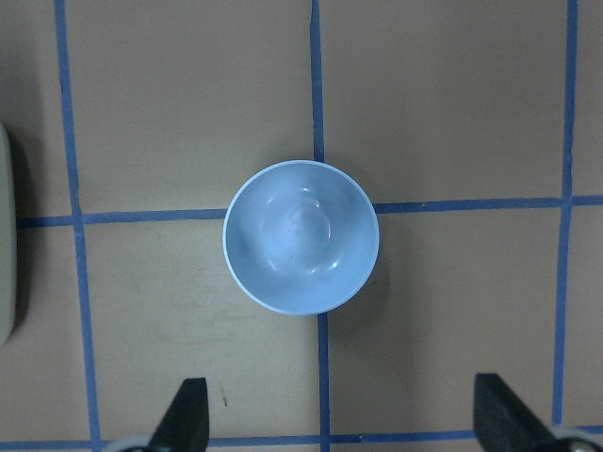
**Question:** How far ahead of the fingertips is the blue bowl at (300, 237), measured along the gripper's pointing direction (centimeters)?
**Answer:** 27.4 cm

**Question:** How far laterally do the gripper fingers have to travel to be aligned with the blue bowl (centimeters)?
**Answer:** Left by 1.8 cm

